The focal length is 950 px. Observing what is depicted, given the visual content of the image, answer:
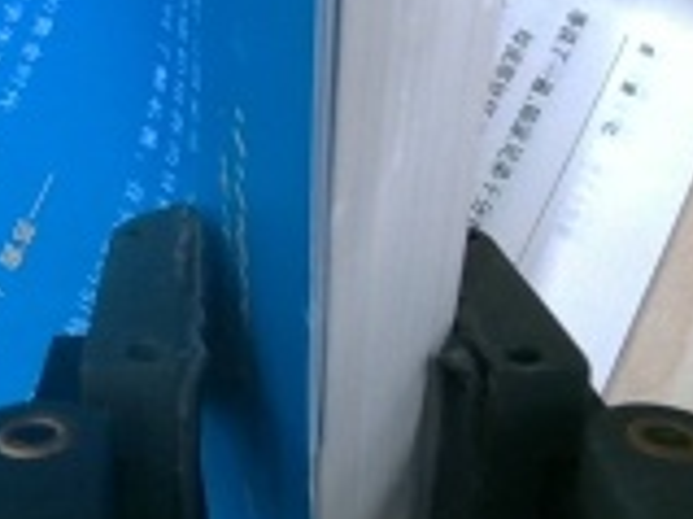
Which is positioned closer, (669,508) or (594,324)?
(669,508)

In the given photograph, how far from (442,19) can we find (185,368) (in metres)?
0.035

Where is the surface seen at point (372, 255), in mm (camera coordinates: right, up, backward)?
(2, 0, -80)

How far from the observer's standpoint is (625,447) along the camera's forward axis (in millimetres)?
73

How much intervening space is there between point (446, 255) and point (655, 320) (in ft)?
0.354

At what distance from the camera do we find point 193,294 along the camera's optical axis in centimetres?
9.0

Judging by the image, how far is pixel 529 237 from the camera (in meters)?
0.184

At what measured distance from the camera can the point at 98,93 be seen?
0.175m

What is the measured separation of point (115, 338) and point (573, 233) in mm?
122

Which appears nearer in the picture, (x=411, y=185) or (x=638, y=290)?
(x=411, y=185)

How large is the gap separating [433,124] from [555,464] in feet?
0.095

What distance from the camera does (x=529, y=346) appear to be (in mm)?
82

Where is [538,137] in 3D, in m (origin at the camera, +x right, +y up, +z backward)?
(0.036, 0.024, -0.188)

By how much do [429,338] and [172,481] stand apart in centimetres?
2.7

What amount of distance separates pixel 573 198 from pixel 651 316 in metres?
0.026

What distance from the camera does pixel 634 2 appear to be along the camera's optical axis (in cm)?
19.5

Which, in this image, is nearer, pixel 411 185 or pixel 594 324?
pixel 411 185

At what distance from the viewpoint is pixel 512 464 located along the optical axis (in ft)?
0.260

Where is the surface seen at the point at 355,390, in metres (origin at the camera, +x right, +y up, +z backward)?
(0.000, -0.011, -0.084)

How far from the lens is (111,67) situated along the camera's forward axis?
176mm

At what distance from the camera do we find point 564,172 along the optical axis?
187 millimetres
